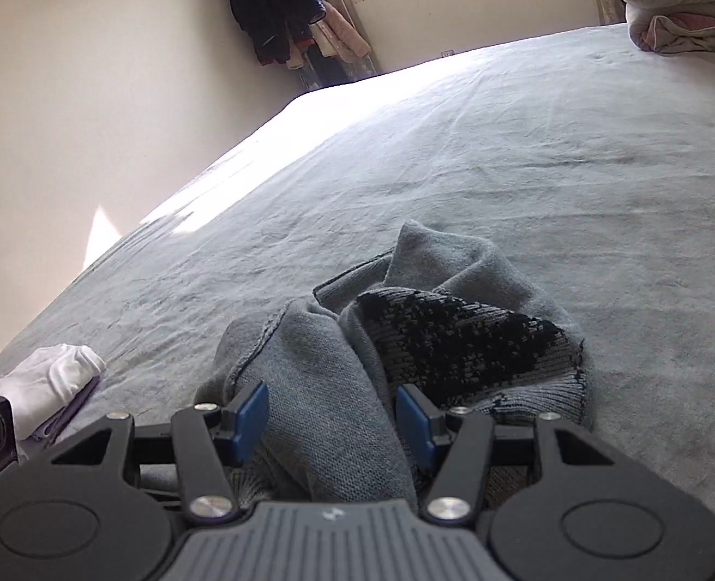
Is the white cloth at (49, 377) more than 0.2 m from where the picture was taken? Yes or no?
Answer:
yes
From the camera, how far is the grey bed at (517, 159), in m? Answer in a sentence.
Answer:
Relative to the camera, the grey bed at (517, 159) sits at a depth of 0.443 m.
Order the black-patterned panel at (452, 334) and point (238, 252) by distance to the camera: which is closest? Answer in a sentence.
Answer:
Between the black-patterned panel at (452, 334) and point (238, 252), the one closer to the camera is the black-patterned panel at (452, 334).
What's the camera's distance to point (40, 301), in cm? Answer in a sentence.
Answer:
Relative to the camera, point (40, 301) sits at a depth of 123.8 cm.
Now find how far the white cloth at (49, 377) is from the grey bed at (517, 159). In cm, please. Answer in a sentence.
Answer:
The white cloth at (49, 377) lies at a distance from the grey bed at (517, 159) of about 63.7 cm.
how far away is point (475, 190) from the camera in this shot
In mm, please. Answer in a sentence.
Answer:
Point (475, 190) is at a depth of 423 mm.
